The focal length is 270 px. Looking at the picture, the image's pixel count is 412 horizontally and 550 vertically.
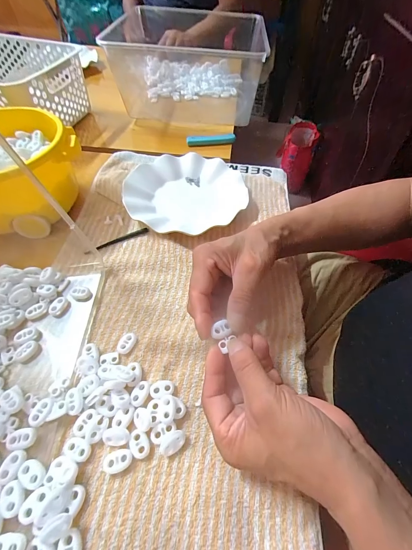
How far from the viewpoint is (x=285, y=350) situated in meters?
0.288

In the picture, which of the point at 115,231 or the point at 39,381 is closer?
the point at 39,381

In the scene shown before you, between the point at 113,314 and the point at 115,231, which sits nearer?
the point at 113,314

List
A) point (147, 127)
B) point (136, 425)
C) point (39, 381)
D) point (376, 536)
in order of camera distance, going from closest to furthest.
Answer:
point (376, 536) < point (136, 425) < point (39, 381) < point (147, 127)

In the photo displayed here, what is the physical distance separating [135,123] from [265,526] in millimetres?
650

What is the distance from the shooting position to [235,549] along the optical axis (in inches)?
8.09

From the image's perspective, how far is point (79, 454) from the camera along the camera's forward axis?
238 mm

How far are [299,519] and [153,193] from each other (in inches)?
16.49

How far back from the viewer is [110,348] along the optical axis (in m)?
0.294

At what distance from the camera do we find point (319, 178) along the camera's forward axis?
1.156 m

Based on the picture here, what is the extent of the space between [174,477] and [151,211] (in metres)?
0.316

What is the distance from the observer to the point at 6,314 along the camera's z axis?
30.3 cm

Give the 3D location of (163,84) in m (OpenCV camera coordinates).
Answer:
(-0.102, -0.481, 0.669)

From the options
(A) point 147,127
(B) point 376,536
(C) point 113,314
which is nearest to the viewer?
(B) point 376,536

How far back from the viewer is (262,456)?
185 millimetres

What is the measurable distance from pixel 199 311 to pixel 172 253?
138mm

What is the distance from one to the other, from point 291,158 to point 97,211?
0.950 meters

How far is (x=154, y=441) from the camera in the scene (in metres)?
0.241

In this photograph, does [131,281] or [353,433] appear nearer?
[353,433]

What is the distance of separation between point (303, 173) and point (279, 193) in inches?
32.88

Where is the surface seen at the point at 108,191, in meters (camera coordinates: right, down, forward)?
(-0.151, -0.134, 0.435)

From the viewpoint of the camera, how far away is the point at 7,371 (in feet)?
0.923

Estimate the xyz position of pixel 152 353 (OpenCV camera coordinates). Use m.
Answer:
(-0.053, 0.081, 0.290)
